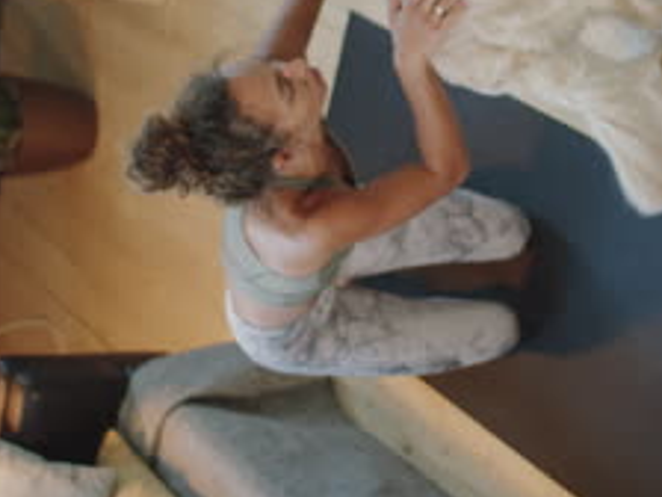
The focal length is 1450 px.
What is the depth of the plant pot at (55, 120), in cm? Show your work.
Endpoints: (28, 78), (28, 175)
Actual size ≈ 26.2 cm
Size in the image = 175 - 78 = 97 px
Depth = focal length × actual size / size in the image = 1450 × 26.2 / 97 = 391.6 cm
